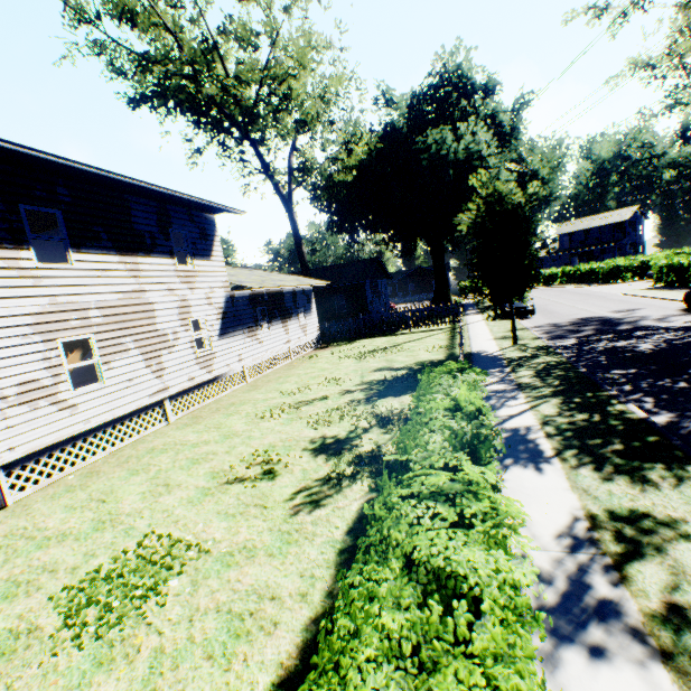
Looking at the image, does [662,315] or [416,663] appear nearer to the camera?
[416,663]

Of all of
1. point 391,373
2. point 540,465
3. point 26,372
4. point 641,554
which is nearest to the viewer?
point 641,554

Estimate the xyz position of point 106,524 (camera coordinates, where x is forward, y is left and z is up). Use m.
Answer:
(6.89, 4.55, -3.42)

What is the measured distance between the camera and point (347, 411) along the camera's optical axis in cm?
1090

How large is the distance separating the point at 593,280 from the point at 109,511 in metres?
51.7

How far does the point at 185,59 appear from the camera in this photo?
23.7m

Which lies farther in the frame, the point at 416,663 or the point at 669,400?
the point at 669,400

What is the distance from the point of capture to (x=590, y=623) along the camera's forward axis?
3419 mm

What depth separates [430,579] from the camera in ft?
7.82

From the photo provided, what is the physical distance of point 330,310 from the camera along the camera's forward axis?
110ft

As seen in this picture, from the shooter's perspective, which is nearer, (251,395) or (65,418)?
(65,418)

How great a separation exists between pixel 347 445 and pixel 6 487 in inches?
311

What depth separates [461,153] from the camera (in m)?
33.5

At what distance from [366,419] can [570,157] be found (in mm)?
42752

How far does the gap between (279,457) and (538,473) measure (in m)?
5.52

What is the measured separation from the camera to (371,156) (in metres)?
41.7

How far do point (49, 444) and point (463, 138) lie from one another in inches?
1559

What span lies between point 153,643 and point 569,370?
12.0 metres

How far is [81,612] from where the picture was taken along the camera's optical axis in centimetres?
478

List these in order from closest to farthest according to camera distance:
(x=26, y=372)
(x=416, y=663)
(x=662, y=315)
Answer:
(x=416, y=663)
(x=26, y=372)
(x=662, y=315)

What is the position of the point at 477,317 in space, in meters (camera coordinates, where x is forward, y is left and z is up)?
(28.22, -10.47, 2.20)

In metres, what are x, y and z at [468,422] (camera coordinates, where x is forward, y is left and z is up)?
(4.59, -1.59, -1.00)

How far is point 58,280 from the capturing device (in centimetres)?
993
